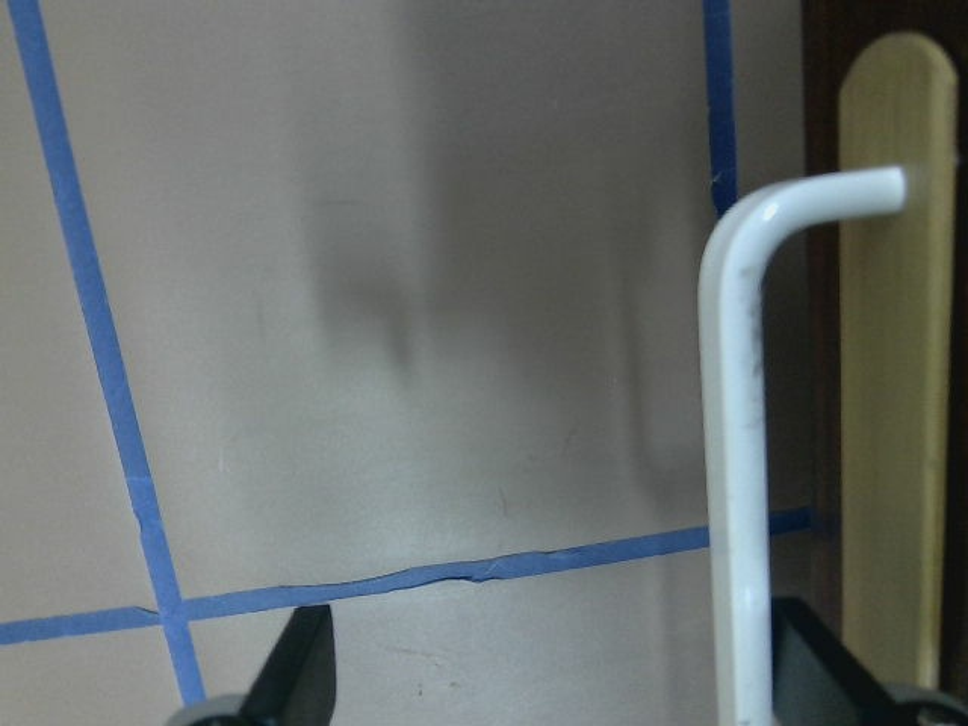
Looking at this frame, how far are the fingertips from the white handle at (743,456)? ~2.3 in
